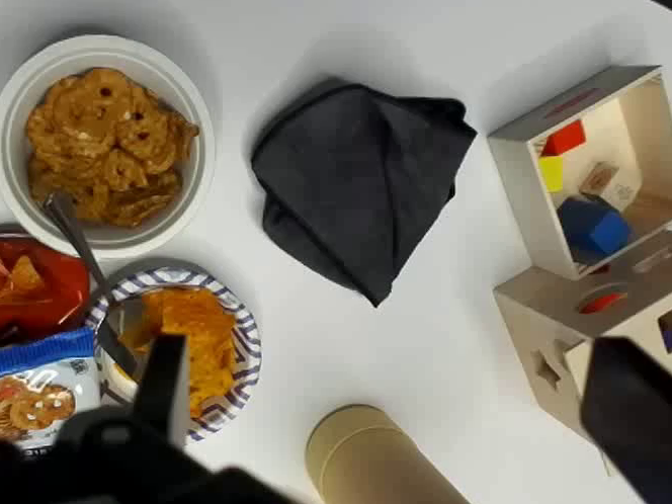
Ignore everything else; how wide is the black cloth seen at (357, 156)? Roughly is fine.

Maybe 0.15 meters.

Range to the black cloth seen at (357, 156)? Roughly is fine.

Roughly 0.59 meters from the viewpoint.

